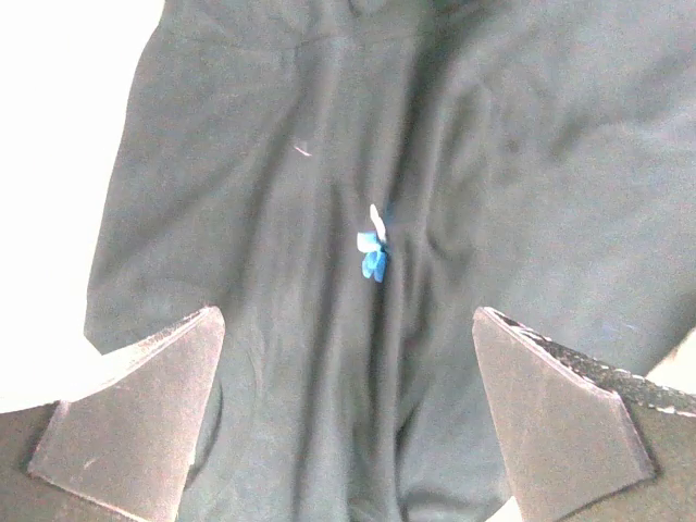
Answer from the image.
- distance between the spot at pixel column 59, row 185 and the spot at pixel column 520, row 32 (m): 0.29
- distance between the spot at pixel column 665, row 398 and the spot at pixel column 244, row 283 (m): 0.23
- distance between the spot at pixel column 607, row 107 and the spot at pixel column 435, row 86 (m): 0.14
